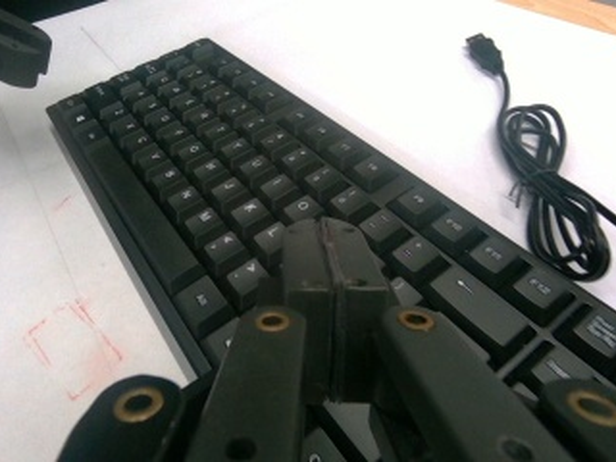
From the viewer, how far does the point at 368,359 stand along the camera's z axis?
82 millimetres

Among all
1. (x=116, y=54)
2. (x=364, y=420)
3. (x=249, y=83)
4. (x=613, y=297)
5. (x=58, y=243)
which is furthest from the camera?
(x=116, y=54)

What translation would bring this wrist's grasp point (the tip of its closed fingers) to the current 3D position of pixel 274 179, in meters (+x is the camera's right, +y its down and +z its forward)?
(-0.017, -0.030, 0.085)

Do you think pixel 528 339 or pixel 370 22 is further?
pixel 370 22

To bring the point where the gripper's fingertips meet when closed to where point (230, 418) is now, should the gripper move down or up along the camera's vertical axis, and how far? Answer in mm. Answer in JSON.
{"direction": "down", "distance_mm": 17}

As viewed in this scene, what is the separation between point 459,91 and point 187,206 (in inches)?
7.63

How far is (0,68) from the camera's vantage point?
214 mm

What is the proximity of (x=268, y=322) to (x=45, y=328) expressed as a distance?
15.0 cm

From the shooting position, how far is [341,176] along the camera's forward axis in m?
0.20

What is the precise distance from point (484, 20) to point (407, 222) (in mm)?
251

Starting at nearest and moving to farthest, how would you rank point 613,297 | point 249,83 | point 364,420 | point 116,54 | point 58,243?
point 364,420 < point 613,297 < point 58,243 < point 249,83 < point 116,54

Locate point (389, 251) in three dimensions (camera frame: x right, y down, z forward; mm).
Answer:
(32, 8, 170)

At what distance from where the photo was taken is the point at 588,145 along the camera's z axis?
0.781 feet

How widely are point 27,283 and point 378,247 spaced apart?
16.4cm

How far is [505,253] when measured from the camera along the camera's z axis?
163 millimetres

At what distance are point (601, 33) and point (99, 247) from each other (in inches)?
14.69

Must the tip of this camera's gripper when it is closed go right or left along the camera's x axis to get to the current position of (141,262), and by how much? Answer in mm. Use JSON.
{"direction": "left", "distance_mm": 74}

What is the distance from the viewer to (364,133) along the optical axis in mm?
252

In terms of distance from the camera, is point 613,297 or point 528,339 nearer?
point 528,339

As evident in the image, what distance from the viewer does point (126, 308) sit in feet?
0.59

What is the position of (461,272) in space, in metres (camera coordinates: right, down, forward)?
(0.056, 0.015, 0.159)

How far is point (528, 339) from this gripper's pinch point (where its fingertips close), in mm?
84

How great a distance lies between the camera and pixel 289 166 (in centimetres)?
20.3

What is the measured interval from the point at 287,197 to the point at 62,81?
242 mm

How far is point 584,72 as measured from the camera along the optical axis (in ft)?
0.94

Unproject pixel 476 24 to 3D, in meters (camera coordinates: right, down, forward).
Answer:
(0.132, -0.164, 0.338)

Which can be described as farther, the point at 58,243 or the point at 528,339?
the point at 58,243
